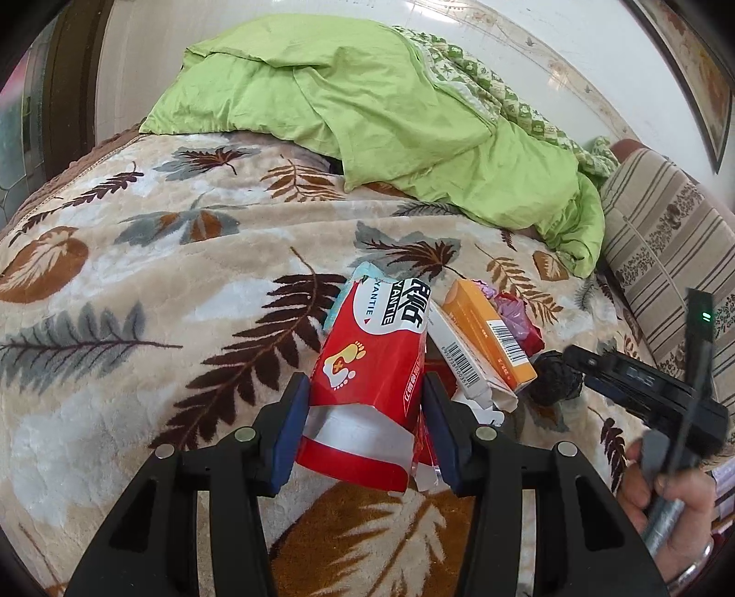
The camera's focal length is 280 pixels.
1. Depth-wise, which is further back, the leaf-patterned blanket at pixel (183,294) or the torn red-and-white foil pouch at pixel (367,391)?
The leaf-patterned blanket.
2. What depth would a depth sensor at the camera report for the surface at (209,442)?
12.0 centimetres.
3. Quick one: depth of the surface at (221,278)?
19.8 centimetres.
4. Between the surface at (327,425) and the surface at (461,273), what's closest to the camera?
The surface at (327,425).
